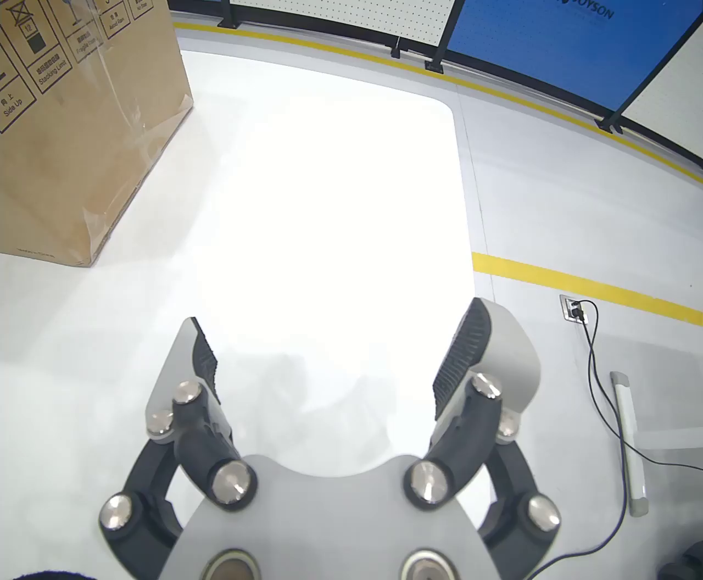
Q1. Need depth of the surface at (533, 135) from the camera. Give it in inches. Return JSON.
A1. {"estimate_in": 64.9}

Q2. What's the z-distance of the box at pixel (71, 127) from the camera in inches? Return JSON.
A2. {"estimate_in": 6.4}

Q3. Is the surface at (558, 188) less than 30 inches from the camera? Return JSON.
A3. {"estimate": false}

